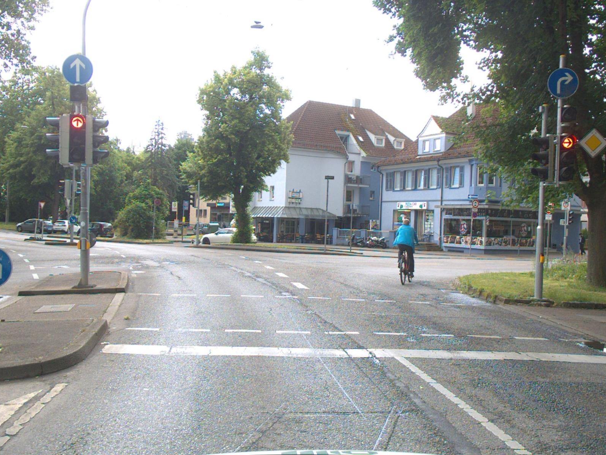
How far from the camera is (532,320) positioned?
10.8 m

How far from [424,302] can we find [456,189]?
37.7 m

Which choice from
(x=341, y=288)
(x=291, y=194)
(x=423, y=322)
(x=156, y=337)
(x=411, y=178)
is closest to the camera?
(x=156, y=337)

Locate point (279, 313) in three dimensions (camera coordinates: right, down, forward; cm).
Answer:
(-39, 138, 1034)

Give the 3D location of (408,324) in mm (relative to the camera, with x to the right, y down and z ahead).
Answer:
(1653, 1448, 9635)

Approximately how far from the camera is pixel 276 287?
47.8 ft

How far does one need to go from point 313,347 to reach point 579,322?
5.52m

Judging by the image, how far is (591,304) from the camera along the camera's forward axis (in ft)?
43.0

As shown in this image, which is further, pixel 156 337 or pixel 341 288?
pixel 341 288

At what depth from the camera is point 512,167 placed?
1677 centimetres

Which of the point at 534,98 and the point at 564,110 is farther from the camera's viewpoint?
the point at 534,98

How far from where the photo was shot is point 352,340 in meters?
8.17

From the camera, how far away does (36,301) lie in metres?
11.4

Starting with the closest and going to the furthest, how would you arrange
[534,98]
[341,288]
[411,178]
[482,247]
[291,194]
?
[341,288] < [534,98] < [482,247] < [411,178] < [291,194]

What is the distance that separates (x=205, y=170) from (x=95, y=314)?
31.1m

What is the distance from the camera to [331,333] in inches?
337

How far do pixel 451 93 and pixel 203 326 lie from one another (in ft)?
48.9

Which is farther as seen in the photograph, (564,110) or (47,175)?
(47,175)

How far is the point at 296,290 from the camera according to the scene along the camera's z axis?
13823 millimetres

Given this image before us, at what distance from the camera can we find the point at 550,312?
11721mm

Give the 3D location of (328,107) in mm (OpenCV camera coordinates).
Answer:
(2854, -12500, 66876)

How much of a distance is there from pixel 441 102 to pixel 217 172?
70.0ft

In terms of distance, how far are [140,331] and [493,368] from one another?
14.9ft
